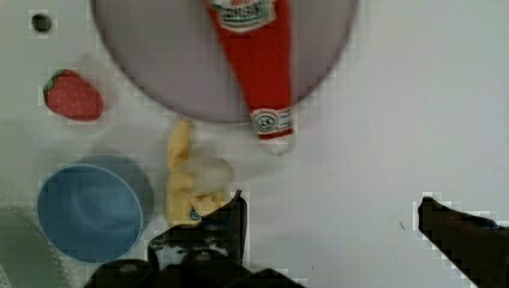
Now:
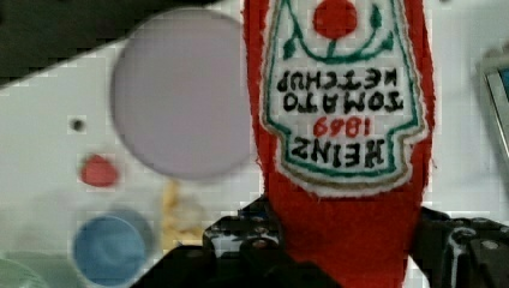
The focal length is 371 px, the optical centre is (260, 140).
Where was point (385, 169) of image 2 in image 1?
moved
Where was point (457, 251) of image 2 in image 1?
on the gripper
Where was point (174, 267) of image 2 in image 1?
on the gripper
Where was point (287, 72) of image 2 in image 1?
moved
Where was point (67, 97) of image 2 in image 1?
out of view
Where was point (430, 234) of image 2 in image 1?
on the gripper
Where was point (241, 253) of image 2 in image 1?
on the gripper
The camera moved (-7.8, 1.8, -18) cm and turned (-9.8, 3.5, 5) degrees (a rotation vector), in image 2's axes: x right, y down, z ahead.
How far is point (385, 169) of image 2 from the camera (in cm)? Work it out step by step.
Same point in image 1: it moved, so can't triangulate
Estimated depth ≈ 13.4 cm
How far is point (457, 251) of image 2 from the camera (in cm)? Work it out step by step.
Same point in image 1: it moves with the camera, so can't triangulate
Estimated depth ≈ 11.8 cm
